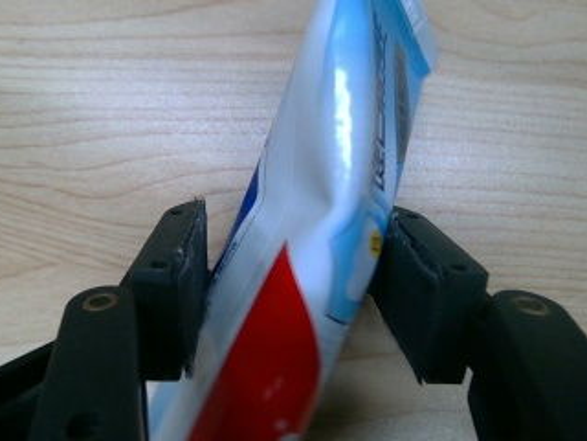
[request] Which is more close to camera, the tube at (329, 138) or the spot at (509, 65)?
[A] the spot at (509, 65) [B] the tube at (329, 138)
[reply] B
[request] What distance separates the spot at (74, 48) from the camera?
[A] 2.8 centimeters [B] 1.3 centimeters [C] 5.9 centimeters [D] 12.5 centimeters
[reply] D
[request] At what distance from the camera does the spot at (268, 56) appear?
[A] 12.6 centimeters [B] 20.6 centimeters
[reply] A
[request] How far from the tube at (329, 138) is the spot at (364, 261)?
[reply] 2.5 centimeters
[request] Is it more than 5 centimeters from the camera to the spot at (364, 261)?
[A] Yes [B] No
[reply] A
